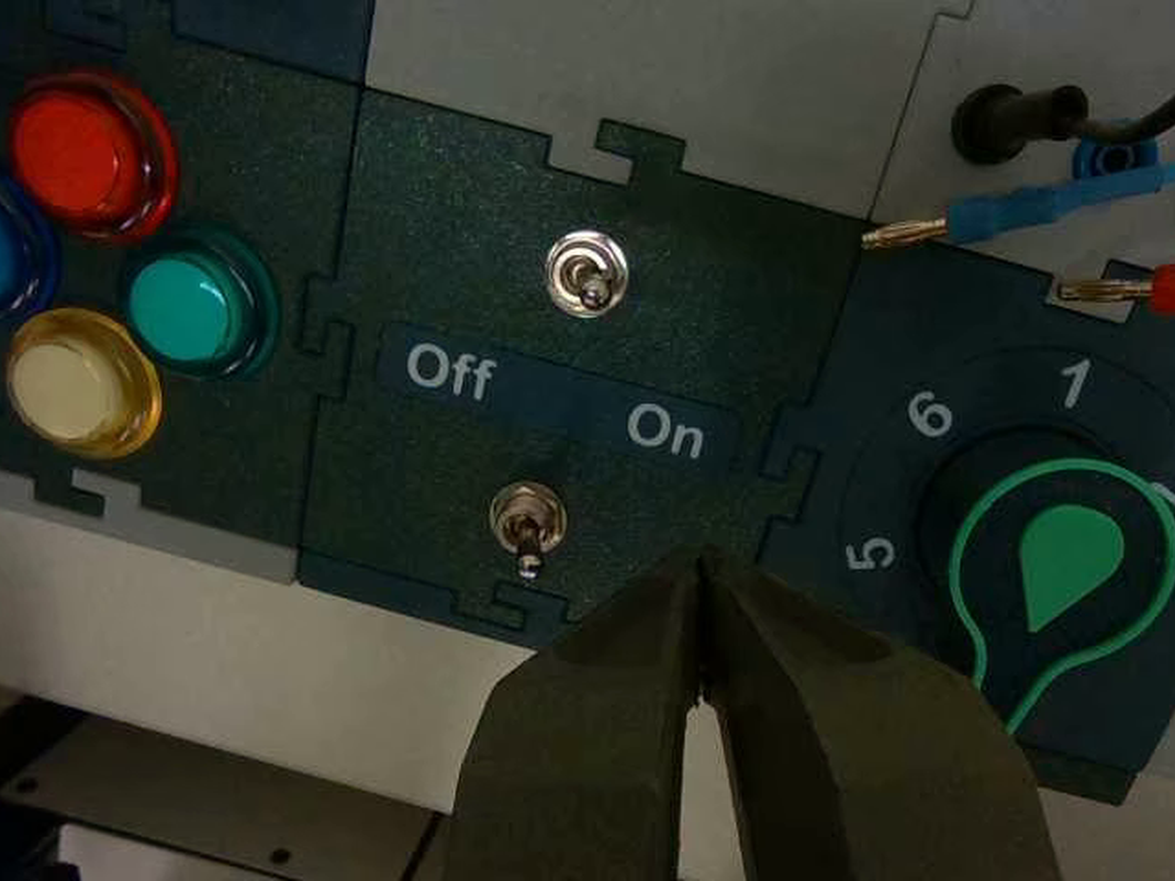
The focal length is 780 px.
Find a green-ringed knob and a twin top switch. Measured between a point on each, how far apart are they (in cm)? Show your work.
Green-ringed knob: pixel (1065, 560), depth ≈ 14.1 cm
Twin top switch: pixel (584, 278), depth ≈ 15.3 cm
Gap across the image ≈ 10.3 cm
Depth gap = 15.3 - 14.1 = 1.2 cm
Distance = √(gap across the image² + depth gap²) = √(10.3² + 1.2²) = 10.4 cm
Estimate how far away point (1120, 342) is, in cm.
15.0
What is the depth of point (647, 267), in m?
0.152
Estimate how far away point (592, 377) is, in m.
0.158
